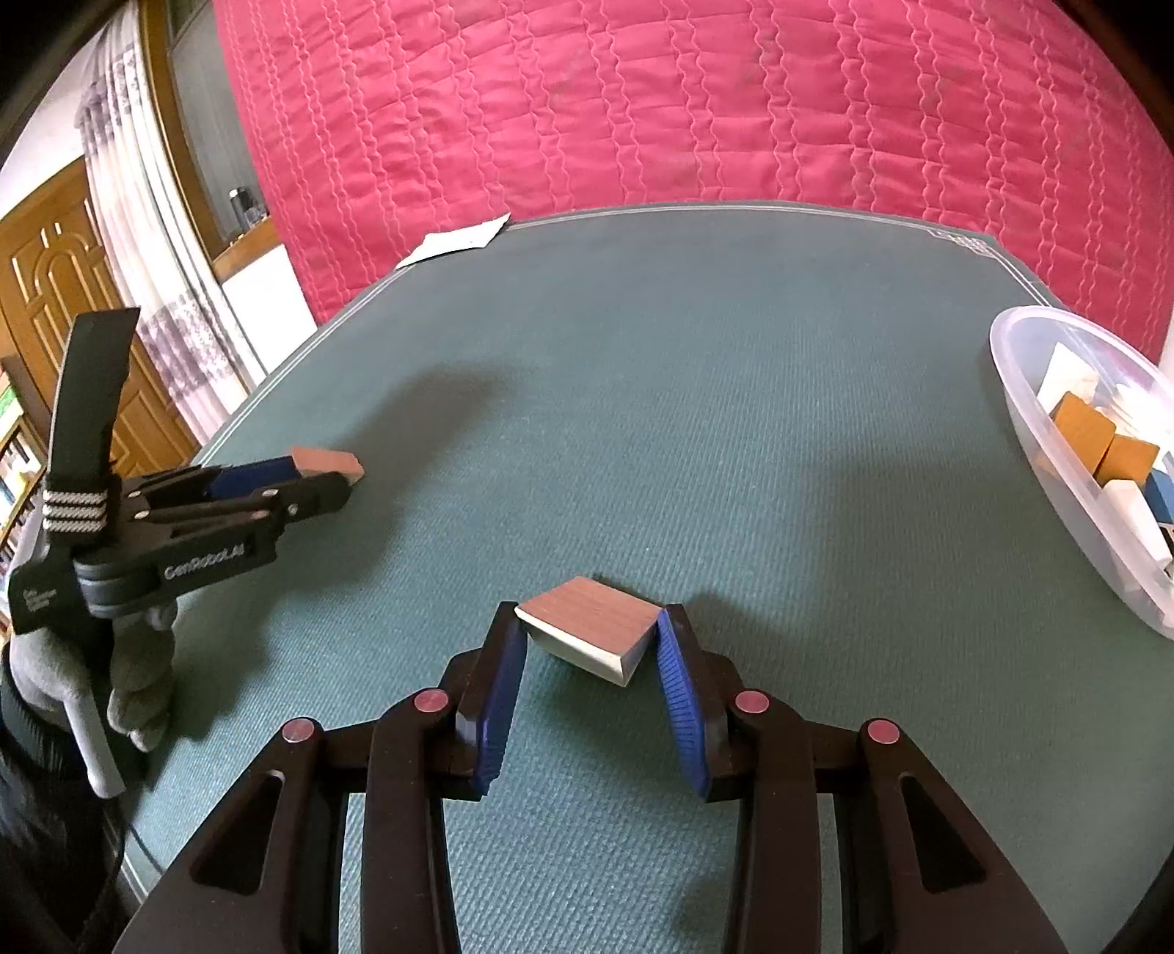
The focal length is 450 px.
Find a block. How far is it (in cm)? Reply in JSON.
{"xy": [588, 637], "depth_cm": 10.9}
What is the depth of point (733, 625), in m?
0.12
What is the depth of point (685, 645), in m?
0.10
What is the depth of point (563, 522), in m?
0.17
